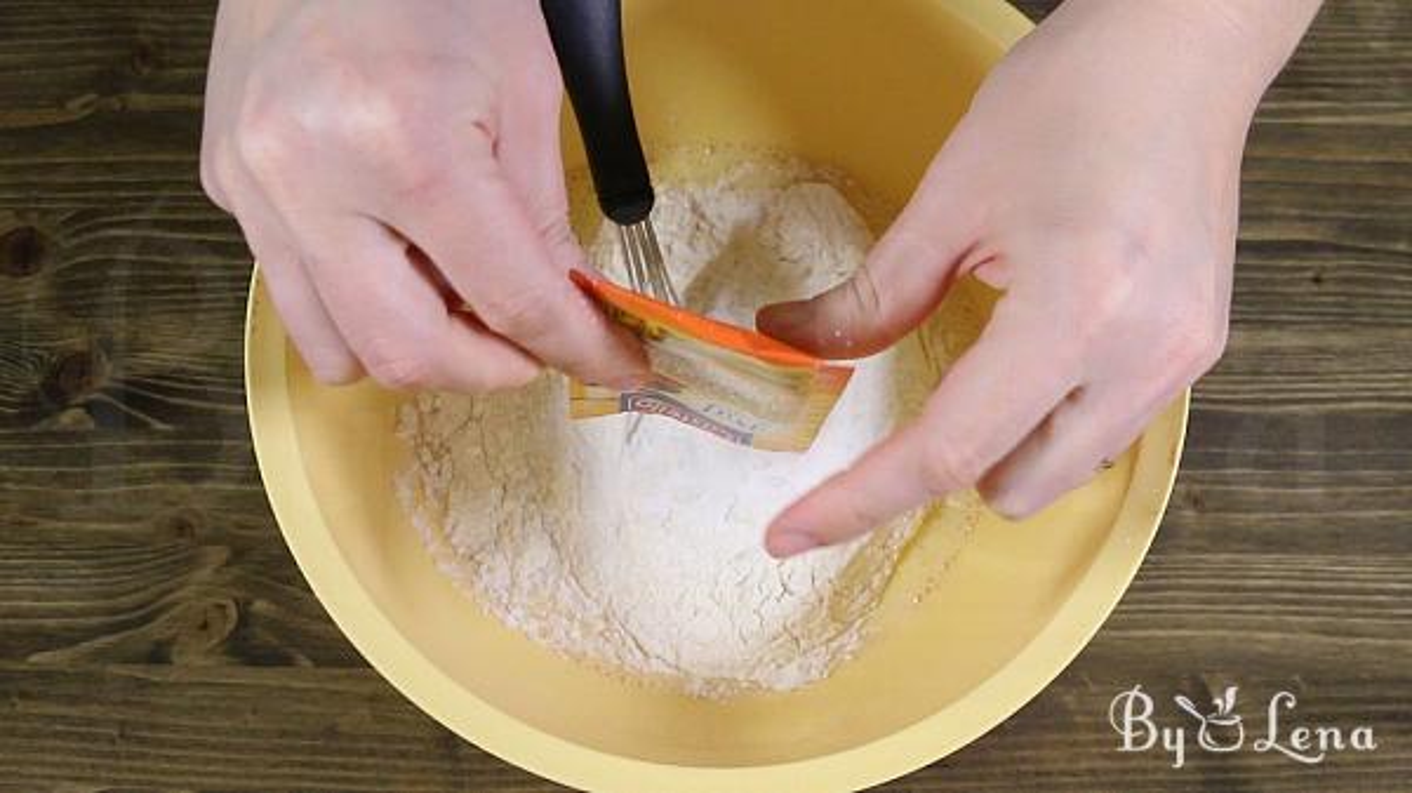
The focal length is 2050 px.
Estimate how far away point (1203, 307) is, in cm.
48.6
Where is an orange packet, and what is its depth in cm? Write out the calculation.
Pixel: (714, 375)
Endpoints: (570, 276), (829, 410)
Size in the image = sqrt((829 - 570)^2 + (410 - 276)^2) = 292 px
Real size ≈ 7.5 cm
Depth = focal length * real size / size in the image = 2050 * 7.5 / 292 = 52.7 cm
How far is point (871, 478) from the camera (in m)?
0.494
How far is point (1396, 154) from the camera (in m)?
0.655
